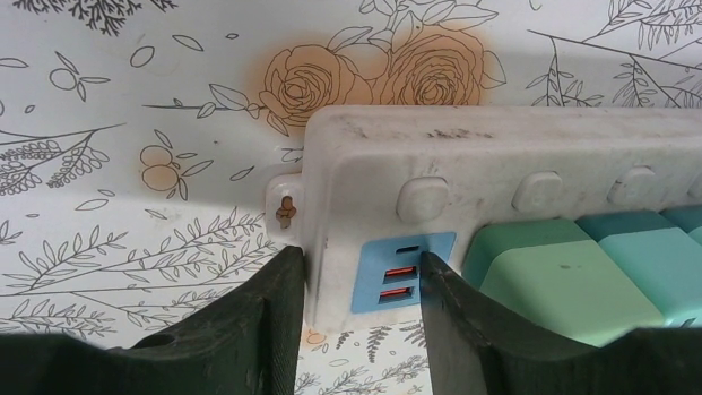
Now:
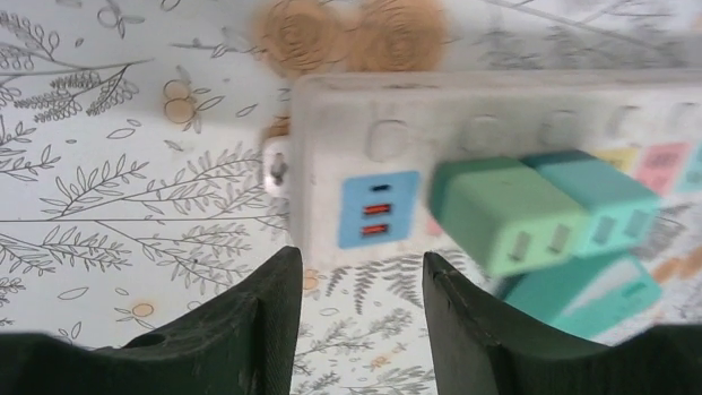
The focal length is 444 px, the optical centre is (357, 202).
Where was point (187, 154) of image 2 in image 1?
[172, 222]
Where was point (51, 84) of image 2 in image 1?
[1, 156]
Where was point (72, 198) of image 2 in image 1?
[41, 272]
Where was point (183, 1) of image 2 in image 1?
[158, 56]
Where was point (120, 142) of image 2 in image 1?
[91, 213]
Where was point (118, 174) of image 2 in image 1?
[92, 246]
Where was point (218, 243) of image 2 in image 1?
hidden
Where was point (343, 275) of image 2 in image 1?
[355, 332]
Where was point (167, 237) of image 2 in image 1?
[155, 303]
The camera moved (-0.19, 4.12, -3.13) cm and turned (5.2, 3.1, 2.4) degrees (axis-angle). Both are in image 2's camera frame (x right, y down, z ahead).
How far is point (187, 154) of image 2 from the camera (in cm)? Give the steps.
Match in image 1: (172, 222)
Lens distortion: small
With the camera's turn undone = (172, 222) rotated by (-5.2, -3.1, -2.4) degrees = (143, 272)
Parallax in y = 272 - 154 = 118 px
Pixels from centre = 272 - 202 = 70 px
Depth = (focal length * move down - pixels from centre * move ahead) / parallax = (444 * 4.12 - 70 * (-3.13)) / 118 = (1829.28 - (-219.1)) / 118 = 2048.38 / 118 = 17.4 cm
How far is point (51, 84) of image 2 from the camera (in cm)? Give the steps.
Match in image 1: (1, 156)
Lens distortion: small
With the camera's turn undone = (1, 156) rotated by (-5.2, -3.1, -2.4) degrees = (-40, 211)
Parallax in y = 211 - 84 = 127 px
Pixels from centre = 211 - 202 = 9 px
Depth = (focal length * move down - pixels from centre * move ahead) / parallax = (444 * 4.12 - 9 * (-3.13)) / 127 = (1829.28 - (-28.17)) / 127 = 1857.45 / 127 = 14.6 cm
